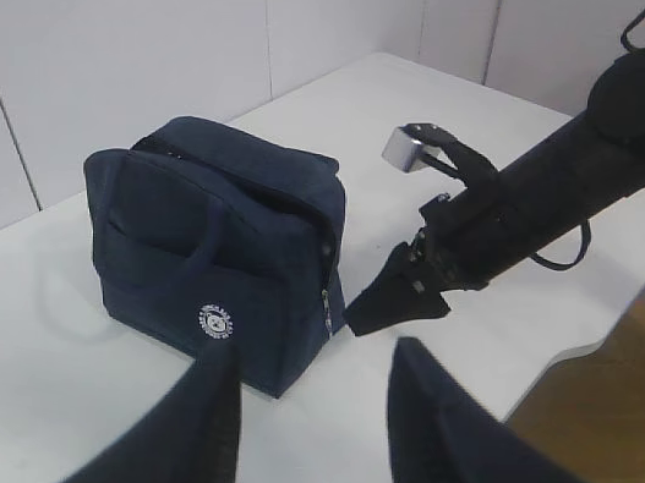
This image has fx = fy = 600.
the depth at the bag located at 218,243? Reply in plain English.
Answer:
Depth: 44.8 cm.
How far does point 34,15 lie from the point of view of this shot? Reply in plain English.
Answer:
About 61.1 cm from the camera.
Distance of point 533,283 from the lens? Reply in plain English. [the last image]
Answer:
About 65.7 cm.
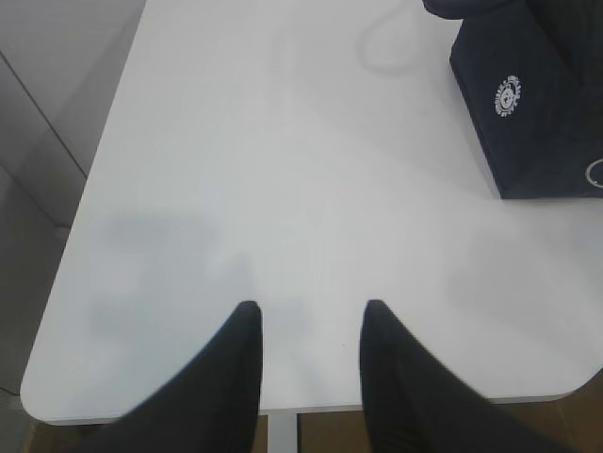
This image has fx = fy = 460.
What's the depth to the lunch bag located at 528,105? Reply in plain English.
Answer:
Estimated at 38.0 cm.
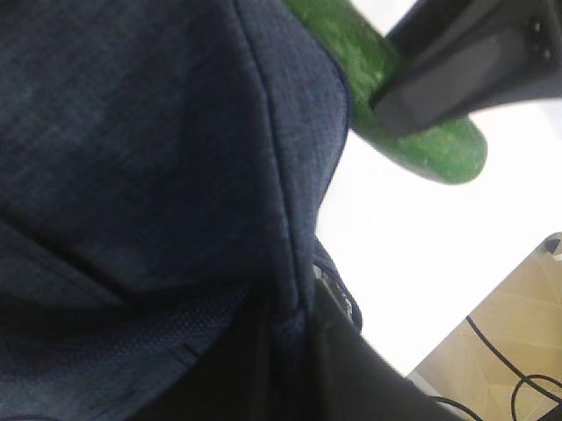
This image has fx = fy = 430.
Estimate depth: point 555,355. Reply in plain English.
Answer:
Looks like 160.1 cm.
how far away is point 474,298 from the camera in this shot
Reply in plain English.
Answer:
The camera is 37.7 cm from point 474,298.
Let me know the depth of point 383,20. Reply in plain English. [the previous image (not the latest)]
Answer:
The depth is 61.0 cm.
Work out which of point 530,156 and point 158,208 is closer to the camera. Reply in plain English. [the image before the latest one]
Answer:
Pretty sure it's point 530,156.
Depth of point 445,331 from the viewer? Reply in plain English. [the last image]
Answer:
36.4 cm from the camera.
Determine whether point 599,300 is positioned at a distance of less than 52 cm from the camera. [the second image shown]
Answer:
yes
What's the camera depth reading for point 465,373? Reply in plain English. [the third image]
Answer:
The camera is 143.3 cm from point 465,373.
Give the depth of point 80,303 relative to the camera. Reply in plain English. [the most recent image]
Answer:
Looks like 11.7 cm.
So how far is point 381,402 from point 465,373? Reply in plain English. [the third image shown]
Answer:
That's roughly 158.9 cm.
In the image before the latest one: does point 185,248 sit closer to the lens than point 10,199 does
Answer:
yes
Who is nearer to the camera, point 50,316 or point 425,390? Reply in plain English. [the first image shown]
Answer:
Point 425,390 is closer to the camera.
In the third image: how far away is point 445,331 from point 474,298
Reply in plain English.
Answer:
Straight line: 4.1 cm.
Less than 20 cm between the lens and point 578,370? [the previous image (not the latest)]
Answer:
no
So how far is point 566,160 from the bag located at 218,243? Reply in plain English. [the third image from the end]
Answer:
Around 24.5 cm.
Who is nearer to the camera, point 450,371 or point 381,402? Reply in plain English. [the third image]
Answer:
Should be point 381,402.
